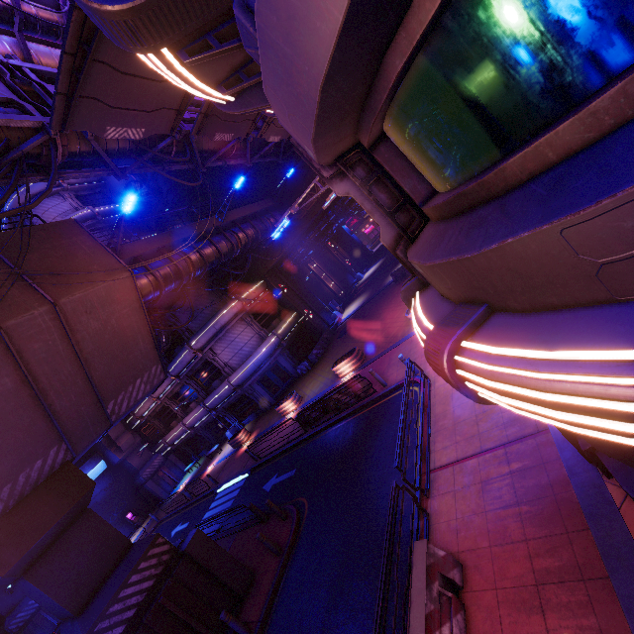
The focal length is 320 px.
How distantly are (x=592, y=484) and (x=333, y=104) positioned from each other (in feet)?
24.0

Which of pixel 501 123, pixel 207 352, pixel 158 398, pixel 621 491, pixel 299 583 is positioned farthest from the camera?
pixel 158 398

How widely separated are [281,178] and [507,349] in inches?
1111

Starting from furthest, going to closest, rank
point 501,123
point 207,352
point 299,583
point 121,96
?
point 207,352
point 299,583
point 121,96
point 501,123

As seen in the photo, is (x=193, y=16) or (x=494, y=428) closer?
(x=193, y=16)

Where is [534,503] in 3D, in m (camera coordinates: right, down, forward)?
(4.19, 3.59, 6.10)

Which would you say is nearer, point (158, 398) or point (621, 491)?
point (621, 491)

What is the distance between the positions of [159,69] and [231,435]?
102 ft

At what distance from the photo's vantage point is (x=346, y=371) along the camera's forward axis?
19875mm

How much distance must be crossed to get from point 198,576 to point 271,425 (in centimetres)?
1377

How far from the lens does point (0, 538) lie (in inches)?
332

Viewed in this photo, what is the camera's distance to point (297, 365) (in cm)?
2997

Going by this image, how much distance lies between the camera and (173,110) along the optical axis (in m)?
9.85

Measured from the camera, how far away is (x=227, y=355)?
28.0 meters

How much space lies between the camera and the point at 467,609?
5637 mm

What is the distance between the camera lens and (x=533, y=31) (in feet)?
6.12

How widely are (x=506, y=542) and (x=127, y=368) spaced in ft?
41.2

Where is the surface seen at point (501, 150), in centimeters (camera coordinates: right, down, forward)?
(145, -131, 248)

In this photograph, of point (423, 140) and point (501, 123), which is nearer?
point (501, 123)

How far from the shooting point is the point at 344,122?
10.1 ft

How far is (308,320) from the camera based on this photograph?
33250mm

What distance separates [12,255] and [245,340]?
19.5 metres

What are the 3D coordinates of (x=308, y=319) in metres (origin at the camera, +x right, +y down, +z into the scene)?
(-0.88, 0.26, 33.22)
